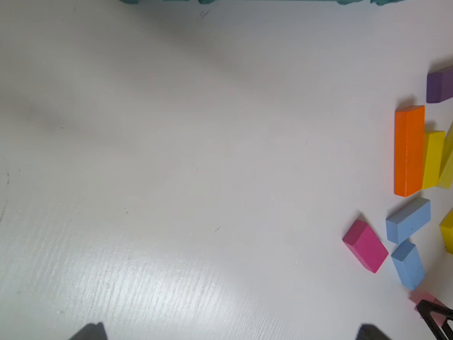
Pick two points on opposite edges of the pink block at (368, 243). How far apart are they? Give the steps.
Real size ≈ 3.2 cm
Edge pixels: (355, 255), (377, 237)
Apparent size = √((377 - 355)² + (255 - 237)²) = 28 px
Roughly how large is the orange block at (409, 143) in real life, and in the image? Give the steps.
Real size ≈ 9.2 cm
Edge pixels: (408, 196), (410, 106)
Apparent size = √((410 - 408)² + (196 - 106)²) = 90 px
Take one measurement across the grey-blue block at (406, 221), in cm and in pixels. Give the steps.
Real size ≈ 6.5 cm
Edge pixels: (386, 235), (430, 205)
Apparent size = √((430 - 386)² + (235 - 205)²) = 53 px
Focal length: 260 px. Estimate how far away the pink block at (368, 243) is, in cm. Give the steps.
Distance = focal length × real size / apparent size = 260 × 3.2 / 28 = 29.7 cm
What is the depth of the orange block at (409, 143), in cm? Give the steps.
Distance = focal length × real size / apparent size = 260 × 9.2 / 90 = 26.6 cm
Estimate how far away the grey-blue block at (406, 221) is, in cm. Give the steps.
Distance = focal length × real size / apparent size = 260 × 6.5 / 53 = 31.9 cm
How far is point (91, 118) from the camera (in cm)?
15.9
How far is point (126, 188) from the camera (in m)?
0.177
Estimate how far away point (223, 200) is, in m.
0.210
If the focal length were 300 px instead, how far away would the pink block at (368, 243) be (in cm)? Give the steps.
Distance = focal length × real size / apparent size = 300 × 3.2 / 28 = 34.3 cm
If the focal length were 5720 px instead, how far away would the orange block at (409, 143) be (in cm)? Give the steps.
Distance = focal length × real size / apparent size = 5720 × 9.2 / 90 = 584.7 cm
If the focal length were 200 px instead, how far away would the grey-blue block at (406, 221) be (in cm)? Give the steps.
Distance = focal length × real size / apparent size = 200 × 6.5 / 53 = 24.5 cm
